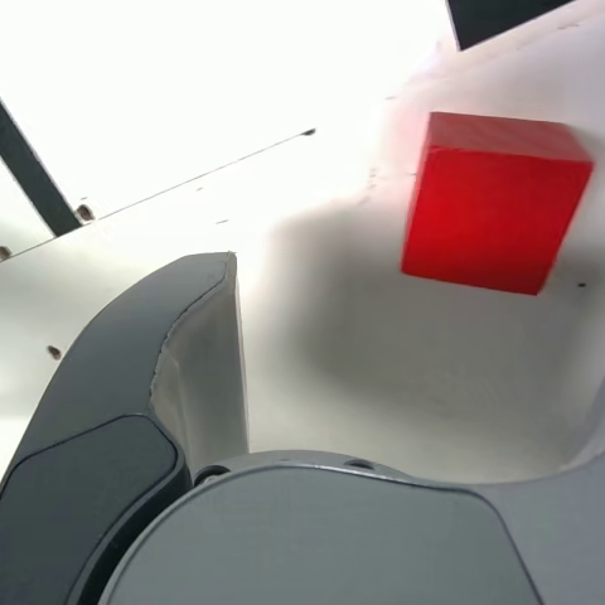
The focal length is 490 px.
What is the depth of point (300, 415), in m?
0.258
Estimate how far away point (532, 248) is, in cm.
13.6
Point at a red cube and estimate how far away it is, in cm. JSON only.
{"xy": [502, 182], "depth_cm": 12.9}
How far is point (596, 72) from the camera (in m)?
0.142
